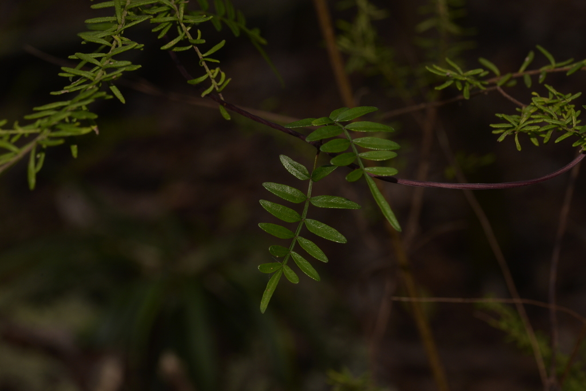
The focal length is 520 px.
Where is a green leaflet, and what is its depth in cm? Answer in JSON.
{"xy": [383, 203], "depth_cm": 15.3}
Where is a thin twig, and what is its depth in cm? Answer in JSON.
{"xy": [497, 255], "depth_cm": 26.9}
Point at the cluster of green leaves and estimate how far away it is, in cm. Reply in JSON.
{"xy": [300, 223], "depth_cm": 16.9}
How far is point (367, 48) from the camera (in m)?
0.303
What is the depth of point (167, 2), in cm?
16.9
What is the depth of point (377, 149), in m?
0.171
